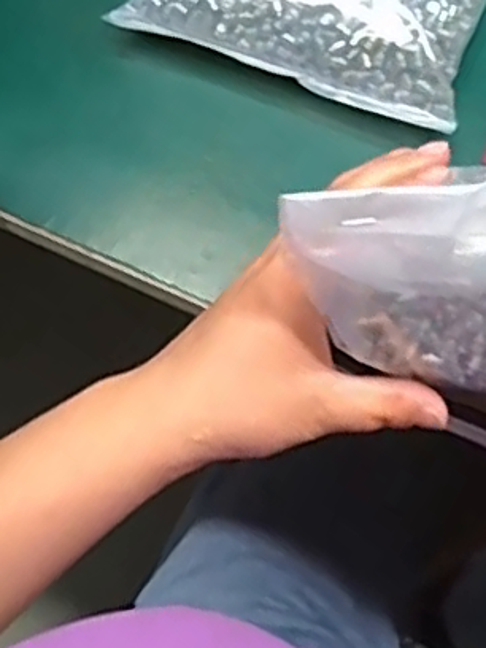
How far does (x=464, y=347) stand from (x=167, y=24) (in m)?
0.234

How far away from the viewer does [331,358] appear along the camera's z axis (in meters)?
0.350

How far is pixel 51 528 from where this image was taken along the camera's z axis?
360 millimetres

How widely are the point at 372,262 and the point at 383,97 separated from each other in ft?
0.495

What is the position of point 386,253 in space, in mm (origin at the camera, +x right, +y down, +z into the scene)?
(51, -25, 314)

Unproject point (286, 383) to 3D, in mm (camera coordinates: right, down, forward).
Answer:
(17, 21, 345)

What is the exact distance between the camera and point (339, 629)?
1.848ft

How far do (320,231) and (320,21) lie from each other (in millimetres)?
172

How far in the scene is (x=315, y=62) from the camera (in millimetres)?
434

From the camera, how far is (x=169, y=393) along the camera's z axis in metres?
0.354

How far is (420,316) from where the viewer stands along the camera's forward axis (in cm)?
34.5

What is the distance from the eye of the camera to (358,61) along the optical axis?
42.8cm

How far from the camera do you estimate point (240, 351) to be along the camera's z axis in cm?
34.2

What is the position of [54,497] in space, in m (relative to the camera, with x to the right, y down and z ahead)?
(-0.070, 0.063, 0.359)

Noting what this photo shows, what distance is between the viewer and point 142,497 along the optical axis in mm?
364
